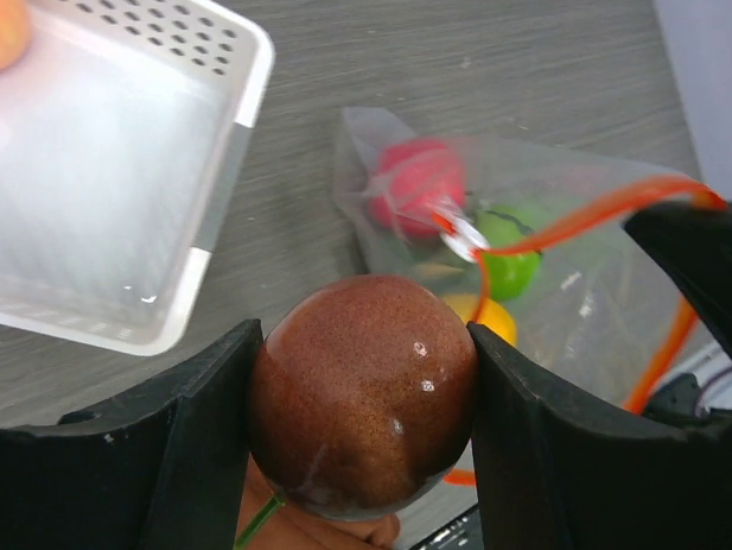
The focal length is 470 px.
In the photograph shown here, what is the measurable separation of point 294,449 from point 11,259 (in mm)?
287

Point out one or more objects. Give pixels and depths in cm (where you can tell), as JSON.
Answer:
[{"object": "dark red fruit", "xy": [363, 402], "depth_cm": 10.0}, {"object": "green fruit", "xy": [508, 255]}, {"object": "yellow fruit", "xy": [498, 322]}]

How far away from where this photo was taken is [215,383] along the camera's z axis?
10.0 cm

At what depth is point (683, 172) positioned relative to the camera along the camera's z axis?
23.27 inches

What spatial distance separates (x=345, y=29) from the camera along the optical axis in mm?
407

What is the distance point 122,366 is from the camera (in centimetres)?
31.5

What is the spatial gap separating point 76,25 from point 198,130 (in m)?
0.10

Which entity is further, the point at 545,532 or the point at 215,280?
the point at 215,280

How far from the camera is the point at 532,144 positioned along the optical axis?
0.49 meters

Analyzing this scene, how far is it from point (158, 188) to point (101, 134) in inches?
1.98

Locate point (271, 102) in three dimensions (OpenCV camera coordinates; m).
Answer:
(-0.076, -0.138, 0.373)

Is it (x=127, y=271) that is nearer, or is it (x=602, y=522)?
(x=602, y=522)

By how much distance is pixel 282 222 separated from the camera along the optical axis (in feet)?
1.21

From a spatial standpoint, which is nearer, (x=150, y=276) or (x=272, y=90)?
(x=150, y=276)

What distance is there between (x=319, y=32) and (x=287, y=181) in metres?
0.14

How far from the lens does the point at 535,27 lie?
502 mm

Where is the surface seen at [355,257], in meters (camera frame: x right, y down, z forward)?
(-0.009, -0.015, 0.393)

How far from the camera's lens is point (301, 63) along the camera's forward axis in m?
0.39
